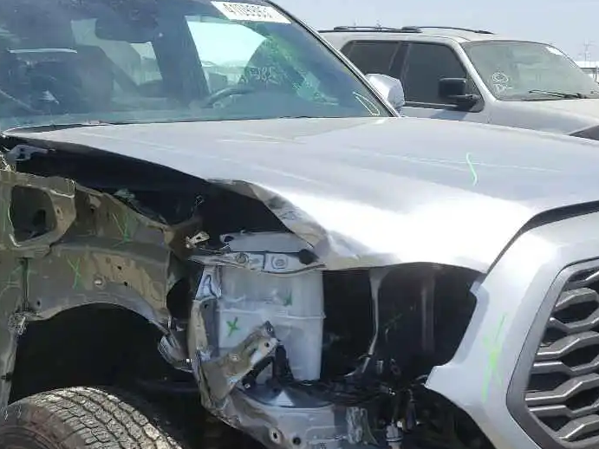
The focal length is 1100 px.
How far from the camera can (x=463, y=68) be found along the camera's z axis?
9.78 metres

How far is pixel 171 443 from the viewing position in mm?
2429

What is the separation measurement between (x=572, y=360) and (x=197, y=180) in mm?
911

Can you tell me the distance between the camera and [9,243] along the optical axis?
9.48 feet

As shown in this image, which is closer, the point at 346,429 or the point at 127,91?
the point at 346,429

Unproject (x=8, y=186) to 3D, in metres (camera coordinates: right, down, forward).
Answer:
(-0.77, -0.10, 2.86)

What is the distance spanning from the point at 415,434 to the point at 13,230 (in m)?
1.25

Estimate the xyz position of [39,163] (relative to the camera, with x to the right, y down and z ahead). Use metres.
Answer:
(-0.70, -0.17, 2.94)

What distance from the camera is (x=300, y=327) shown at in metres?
2.32

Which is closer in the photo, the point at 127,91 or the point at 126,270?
the point at 126,270

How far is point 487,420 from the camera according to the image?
2175 millimetres

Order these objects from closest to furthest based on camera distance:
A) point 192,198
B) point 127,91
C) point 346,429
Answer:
point 346,429
point 192,198
point 127,91

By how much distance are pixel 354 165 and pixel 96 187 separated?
26.1 inches

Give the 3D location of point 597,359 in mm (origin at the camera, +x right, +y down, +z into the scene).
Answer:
(613, 281, 2358)

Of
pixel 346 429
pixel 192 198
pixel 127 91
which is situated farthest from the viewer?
pixel 127 91

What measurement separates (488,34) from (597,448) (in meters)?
8.50

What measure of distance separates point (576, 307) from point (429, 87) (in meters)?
7.76

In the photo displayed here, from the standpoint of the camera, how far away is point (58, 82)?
132 inches

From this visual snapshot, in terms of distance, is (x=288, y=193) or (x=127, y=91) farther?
(x=127, y=91)

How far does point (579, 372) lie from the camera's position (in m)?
2.32

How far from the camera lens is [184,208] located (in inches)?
105

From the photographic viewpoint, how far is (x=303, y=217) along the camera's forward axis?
7.36 feet

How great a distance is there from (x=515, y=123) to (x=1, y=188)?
22.2 feet
